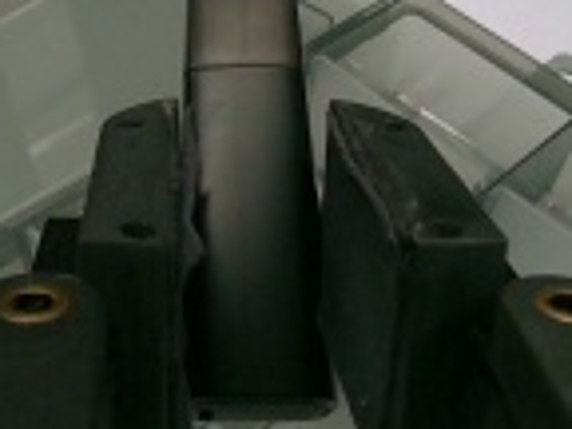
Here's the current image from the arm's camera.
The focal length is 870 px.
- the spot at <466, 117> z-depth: 266 mm.
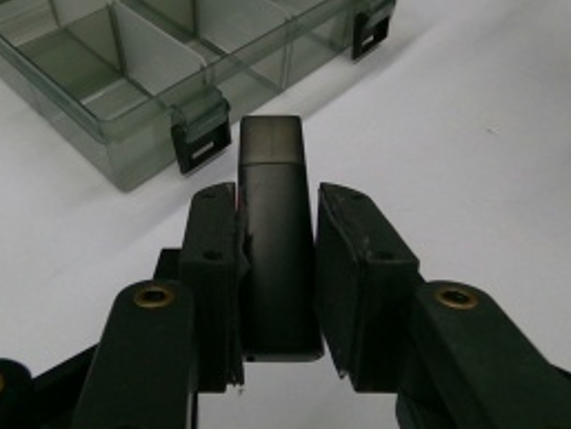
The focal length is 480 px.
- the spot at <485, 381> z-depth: 58 mm.
